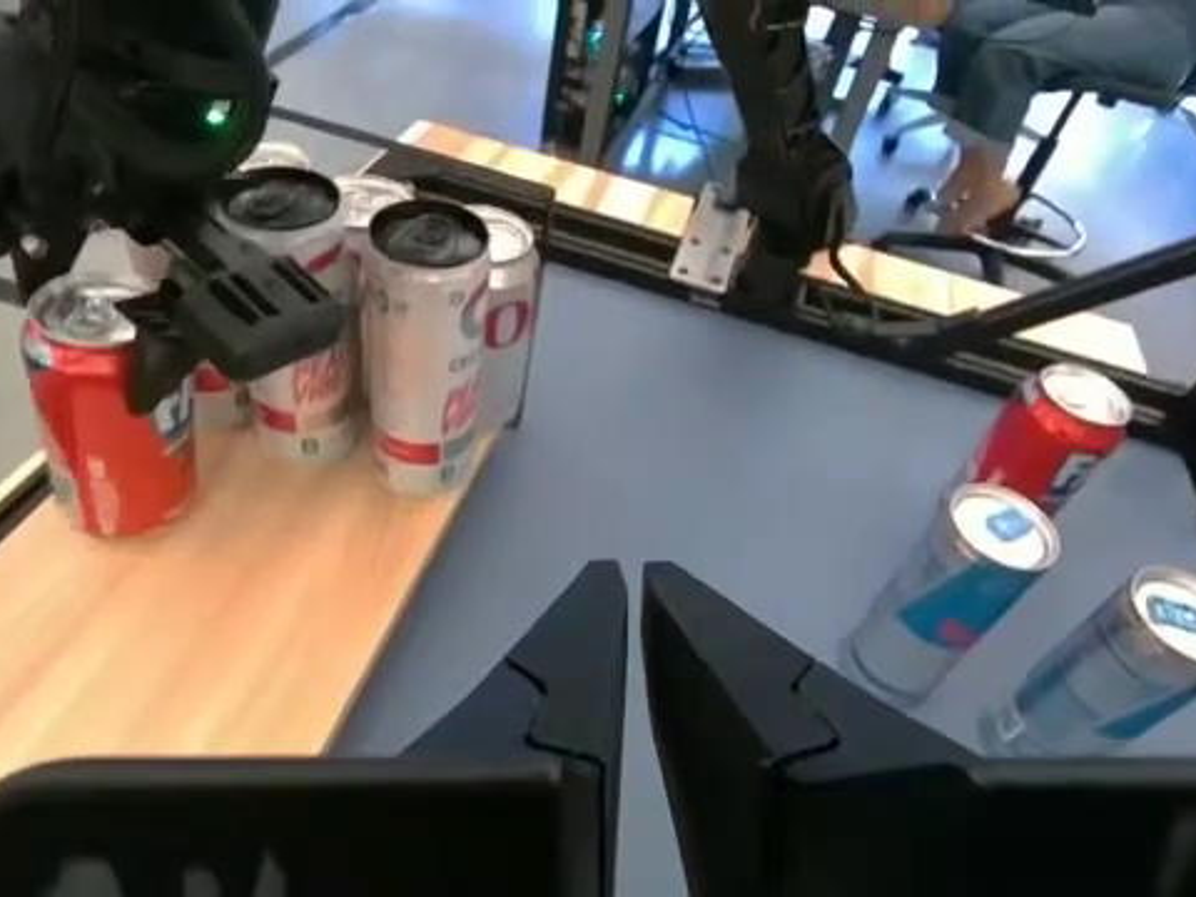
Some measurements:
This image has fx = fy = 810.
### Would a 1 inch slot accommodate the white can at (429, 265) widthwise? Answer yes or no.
No

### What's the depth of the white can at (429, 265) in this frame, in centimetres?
Around 36.3 centimetres

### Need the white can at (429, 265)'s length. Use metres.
Around 0.158 metres

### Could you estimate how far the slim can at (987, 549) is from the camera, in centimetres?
Around 37.3 centimetres

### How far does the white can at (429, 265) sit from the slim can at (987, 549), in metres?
Around 0.288 metres

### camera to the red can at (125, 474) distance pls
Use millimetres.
Around 386 millimetres

